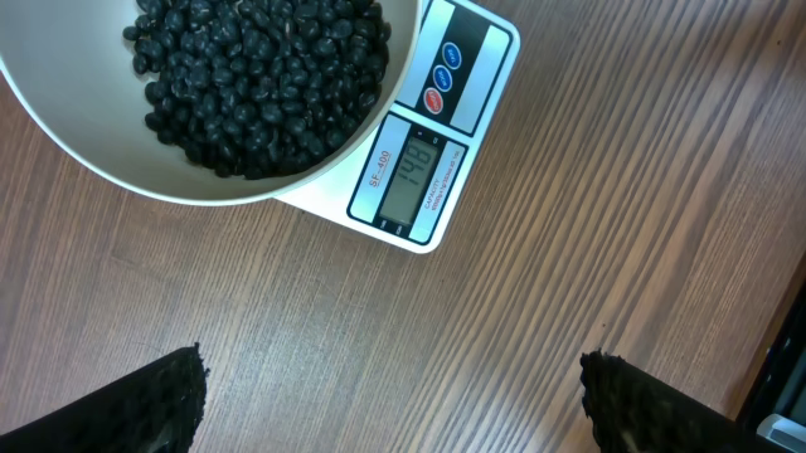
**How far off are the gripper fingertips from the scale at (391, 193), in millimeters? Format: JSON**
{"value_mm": 166}

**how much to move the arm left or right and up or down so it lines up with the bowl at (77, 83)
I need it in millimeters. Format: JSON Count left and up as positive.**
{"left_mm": 146, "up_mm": 51}

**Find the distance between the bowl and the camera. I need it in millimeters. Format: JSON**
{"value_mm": 182}

